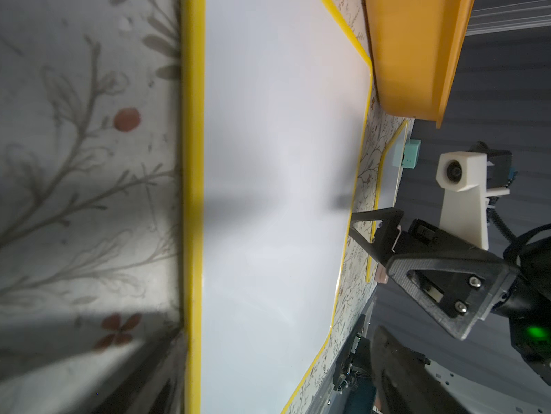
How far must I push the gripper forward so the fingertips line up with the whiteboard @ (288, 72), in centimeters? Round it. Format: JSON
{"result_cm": 7}

